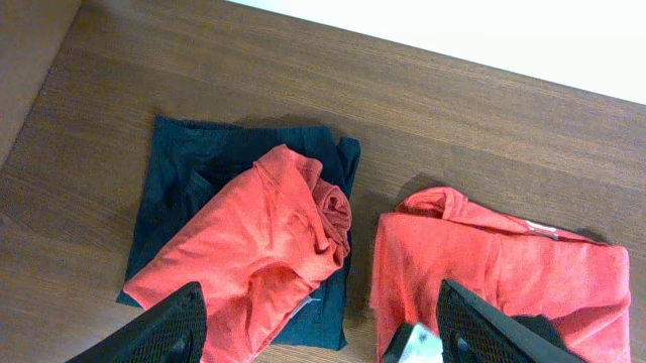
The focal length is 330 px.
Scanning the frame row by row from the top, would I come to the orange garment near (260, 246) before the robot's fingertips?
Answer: yes
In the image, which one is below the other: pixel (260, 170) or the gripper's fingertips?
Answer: the gripper's fingertips
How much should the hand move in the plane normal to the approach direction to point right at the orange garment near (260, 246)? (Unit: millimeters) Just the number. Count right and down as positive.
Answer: (-75, 168)
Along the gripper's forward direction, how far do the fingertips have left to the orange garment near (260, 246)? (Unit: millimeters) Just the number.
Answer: 246
